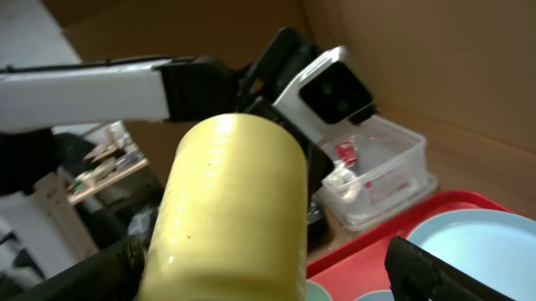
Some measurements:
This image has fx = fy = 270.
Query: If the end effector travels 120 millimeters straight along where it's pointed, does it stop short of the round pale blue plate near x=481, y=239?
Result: yes
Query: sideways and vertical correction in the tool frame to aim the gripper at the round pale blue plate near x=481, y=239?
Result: right: 294 millimeters; down: 194 millimeters
